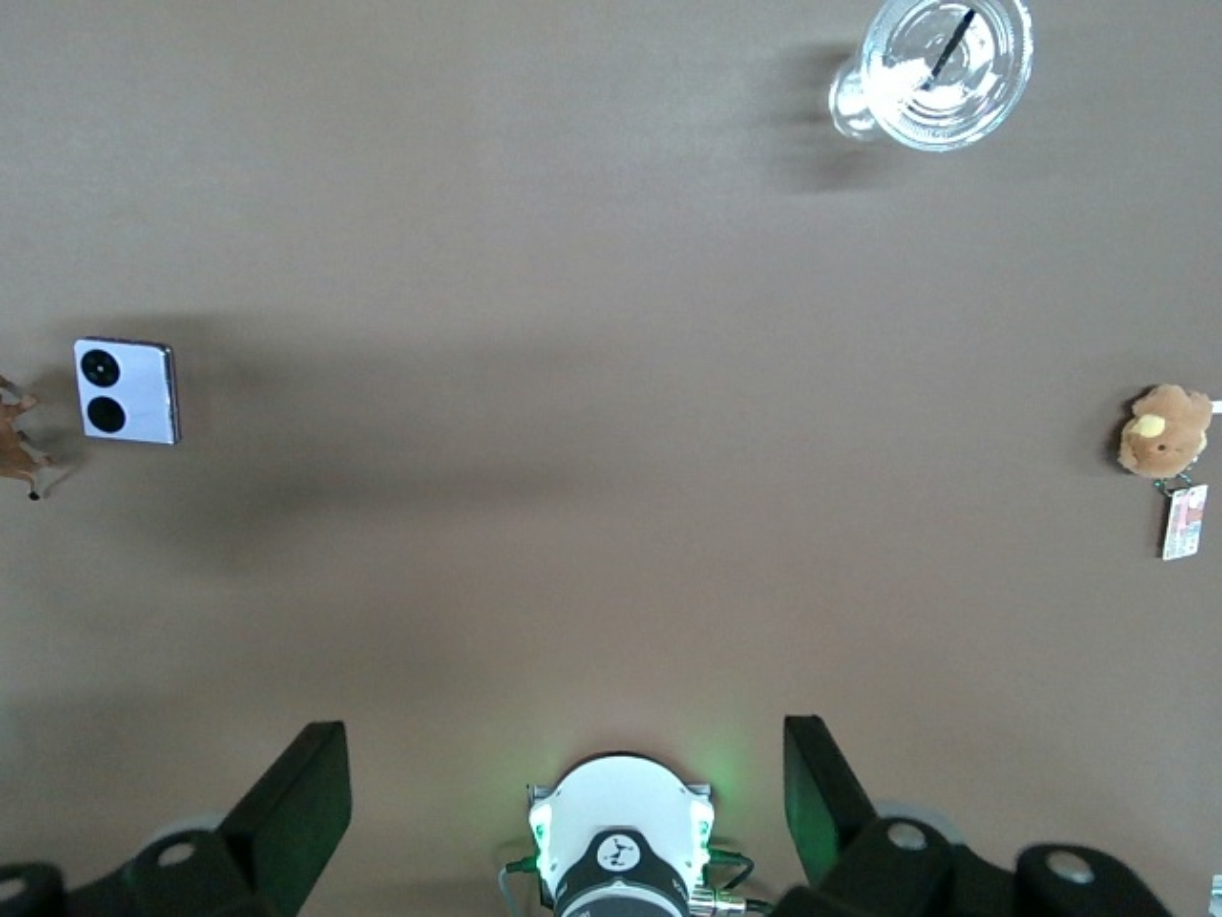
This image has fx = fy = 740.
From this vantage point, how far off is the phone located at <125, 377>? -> 61.4 centimeters
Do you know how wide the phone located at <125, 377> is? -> 8.4 centimeters
